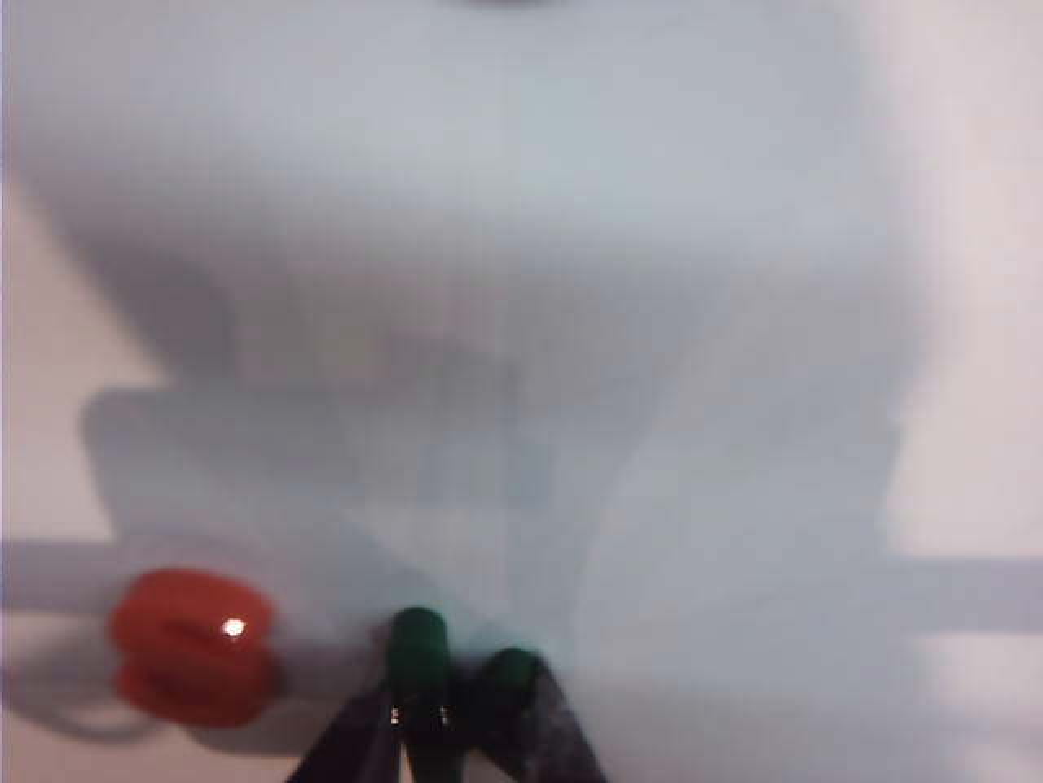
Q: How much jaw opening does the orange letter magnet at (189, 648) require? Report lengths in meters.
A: about 0.020 m
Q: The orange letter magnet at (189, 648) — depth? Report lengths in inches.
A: about 3.6 in
